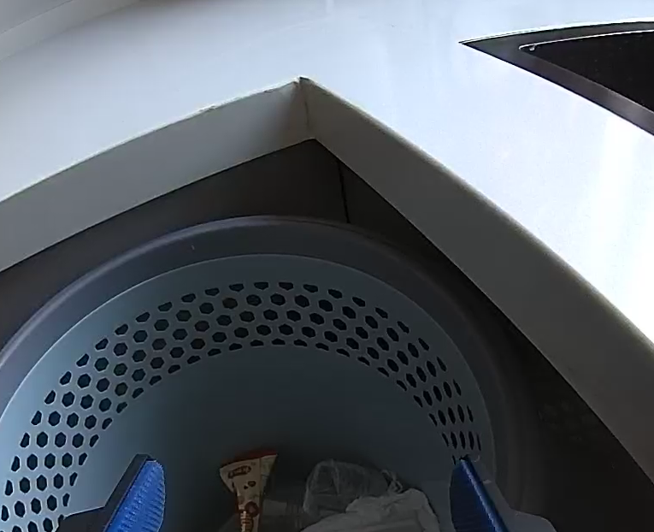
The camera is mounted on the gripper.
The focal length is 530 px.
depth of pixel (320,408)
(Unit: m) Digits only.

0.343

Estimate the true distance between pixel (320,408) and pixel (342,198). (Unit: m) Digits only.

0.139

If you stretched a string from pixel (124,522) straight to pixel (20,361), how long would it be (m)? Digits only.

0.200

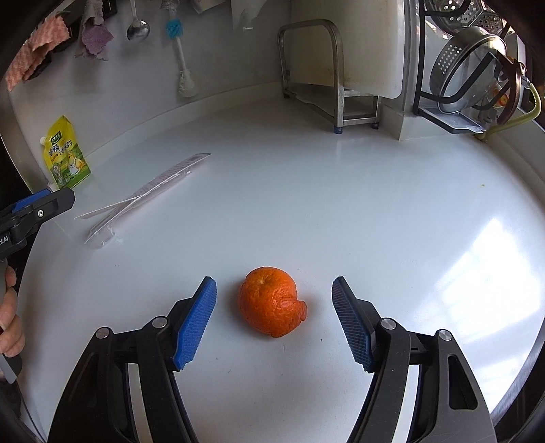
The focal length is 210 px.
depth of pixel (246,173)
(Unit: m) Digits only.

0.223

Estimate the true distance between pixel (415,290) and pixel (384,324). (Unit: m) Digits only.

0.077

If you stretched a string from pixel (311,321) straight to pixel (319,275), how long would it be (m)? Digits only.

0.034

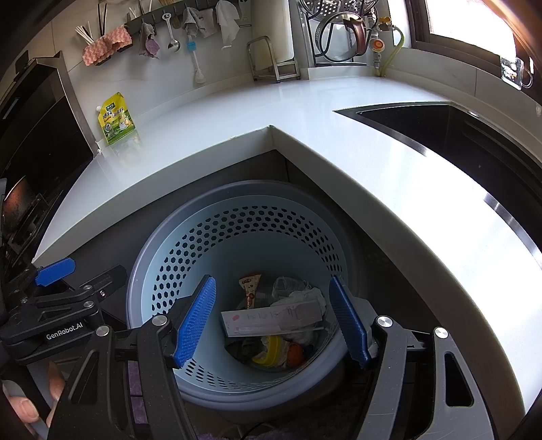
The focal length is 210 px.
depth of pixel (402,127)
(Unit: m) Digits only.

0.287

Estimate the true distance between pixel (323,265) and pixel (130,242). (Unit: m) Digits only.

0.295

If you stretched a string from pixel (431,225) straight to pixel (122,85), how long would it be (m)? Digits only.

0.897

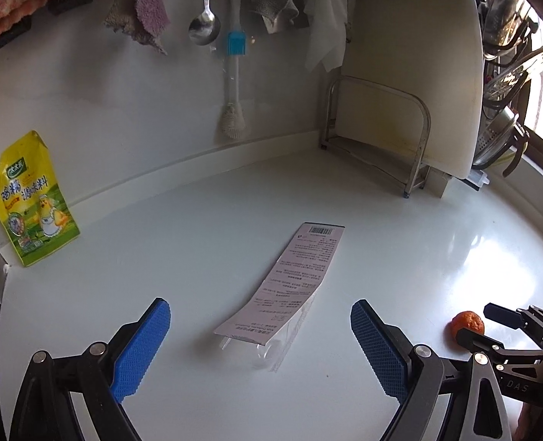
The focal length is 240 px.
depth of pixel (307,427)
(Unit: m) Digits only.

0.119

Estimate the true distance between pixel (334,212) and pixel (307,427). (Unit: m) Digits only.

0.258

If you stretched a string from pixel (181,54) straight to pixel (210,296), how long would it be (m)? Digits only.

0.315

